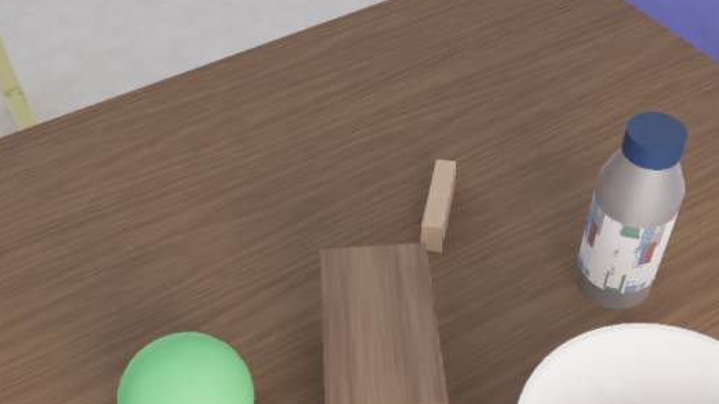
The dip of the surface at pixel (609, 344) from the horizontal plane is 90 deg.
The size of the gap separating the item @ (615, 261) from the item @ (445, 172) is 8.2cm.
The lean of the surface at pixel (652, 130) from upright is 90 deg.
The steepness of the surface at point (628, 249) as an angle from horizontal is 90 deg.
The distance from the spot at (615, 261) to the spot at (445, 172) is 12.8cm.
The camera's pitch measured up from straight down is 45 deg.
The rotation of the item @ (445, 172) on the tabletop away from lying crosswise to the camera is 78 deg.
